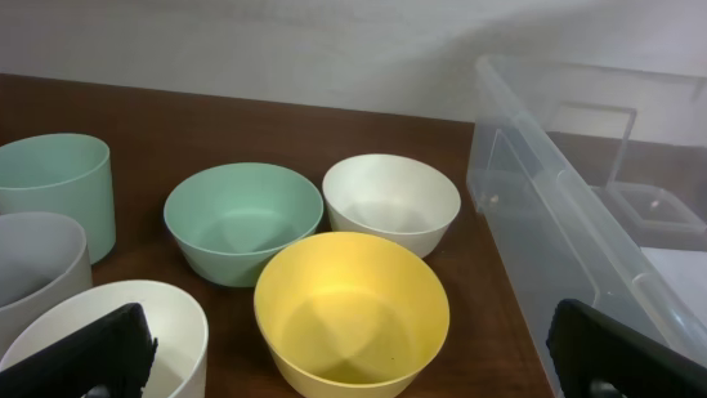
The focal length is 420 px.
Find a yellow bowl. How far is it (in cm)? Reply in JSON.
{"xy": [349, 295], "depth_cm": 30.7}
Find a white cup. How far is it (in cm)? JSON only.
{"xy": [14, 256], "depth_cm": 23.9}
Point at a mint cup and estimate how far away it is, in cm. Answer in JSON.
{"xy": [43, 174], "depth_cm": 31.2}
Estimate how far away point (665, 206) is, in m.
0.469
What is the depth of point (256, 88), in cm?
60.9
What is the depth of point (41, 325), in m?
0.178
